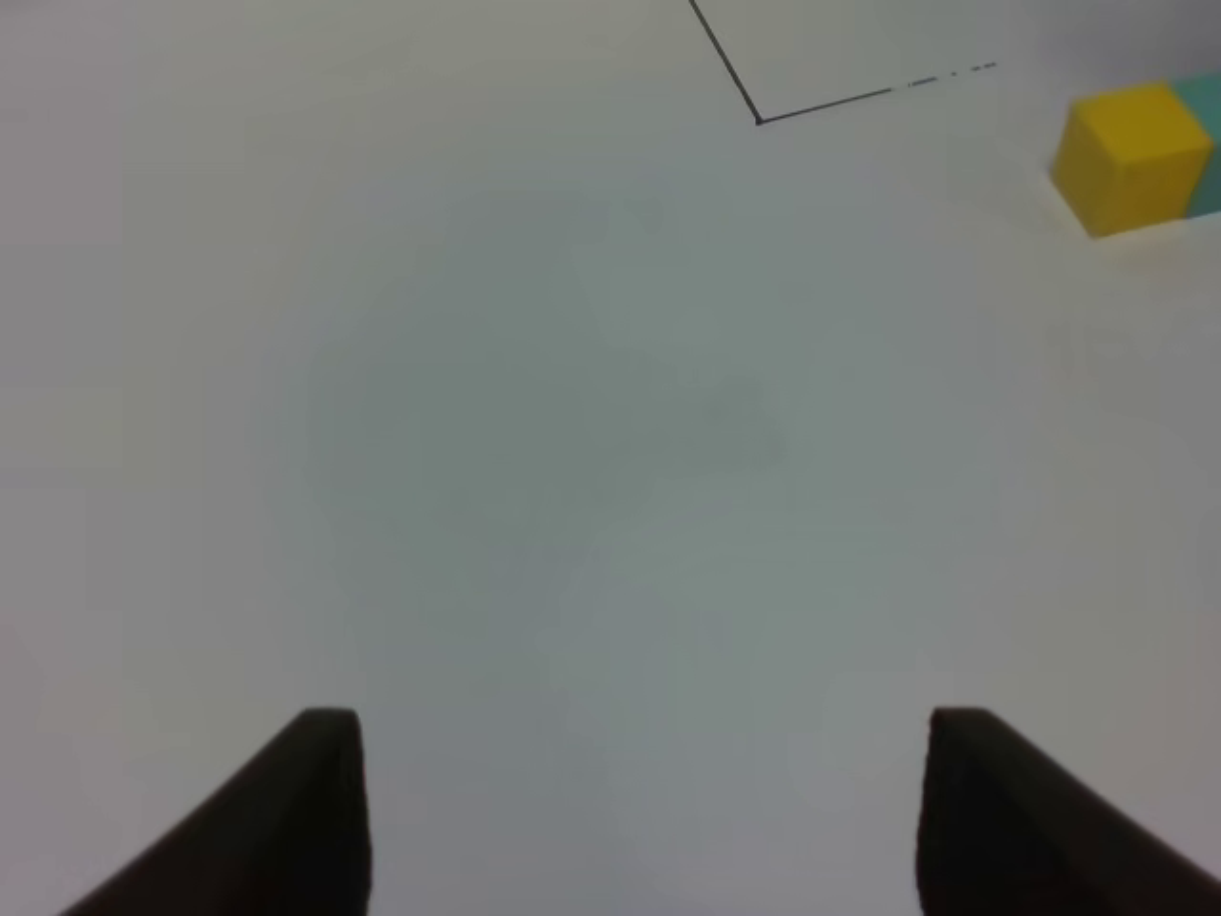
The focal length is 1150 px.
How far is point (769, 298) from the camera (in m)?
0.469
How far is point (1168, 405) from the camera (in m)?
0.433
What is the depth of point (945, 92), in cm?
53.6
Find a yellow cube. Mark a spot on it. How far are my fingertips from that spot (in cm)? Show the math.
Where the fingertips would meet: at (652, 747), depth ~ 12.4 cm
Yellow cube: at (1134, 147), depth ~ 45.8 cm
Forward = object depth - fingertip depth = 45.8 - 12.4 = 33.4 cm
Right of the fingertips ~ 19.8 cm
Down from the fingertips ~ -15.5 cm
Distance = sqrt(forward**2 + right**2 + down**2) = sqrt(33.4**2 + 19.8**2 + (-15.5)**2) = 41.8 cm
